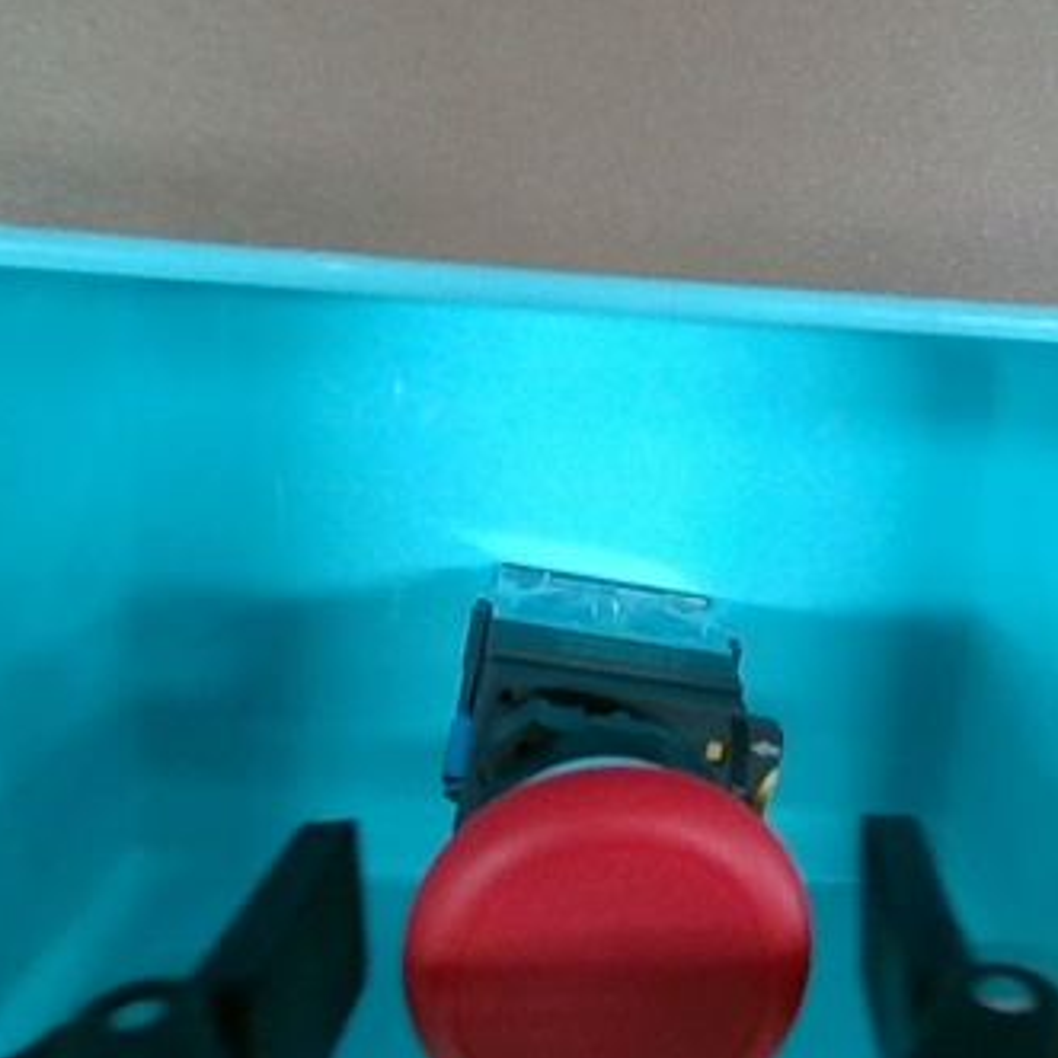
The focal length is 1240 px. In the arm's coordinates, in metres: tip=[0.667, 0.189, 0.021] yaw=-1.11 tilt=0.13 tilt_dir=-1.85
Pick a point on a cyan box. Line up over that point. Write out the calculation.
Cyan box: at (43, 554)
Spot straight below the gripper: (613, 875)
Gap right in the image ≈ -0.069 m
Gap up in the image ≈ 0.046 m
Image right, in the arm's axes = (cos(yaw), sin(yaw)) = (cos(-1.11), sin(-1.11)) = (0.445, -0.896)
Image up, in the arm's axes = (-sin(yaw), cos(yaw)) = (0.896, 0.445)
Move = gap right · image right + gap up · image up = -0.069 · (0.445, -0.896) + 0.046 · (0.896, 0.445) = (0.011, 0.082) m
New position = tip + move = (0.667, 0.189) + (0.011, 0.082) = (0.678, 0.271) m
Distance to move = √(0.011² + 0.082²) = 0.083 m
Lined up to begin with (within 0.02 m)? 0.083 ≥ 0.02, so no
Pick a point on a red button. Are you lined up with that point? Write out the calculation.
Red button: at (608, 970)
Spot straight below the gripper: (613, 875)
Gap right in the image ≈ -0.001 m
Gap up in the image ≈ 0.020 m (measured parallel to the ground, though from here the point appears below the landing spot)
Image right, in the arm's axes = (cos(yaw), sin(yaw)) = (cos(-1.11), sin(-1.11)) = (0.445, -0.896)
Image up, in the arm's axes = (-sin(yaw), cos(yaw)) = (0.896, 0.445)
Move = gap right · image right + gap up · image up = -0.001 · (0.445, -0.896) + 0.020 · (0.896, 0.445) = (0.017, 0.010) m
New position = tip + move = (0.667, 0.189) + (0.017, 0.010) = (0.684, 0.199) m
Distance to move = √(0.017² + 0.010²) = 0.01972 m
Lined up (within 0.02 m)? 0.01972 < 0.02, so yes
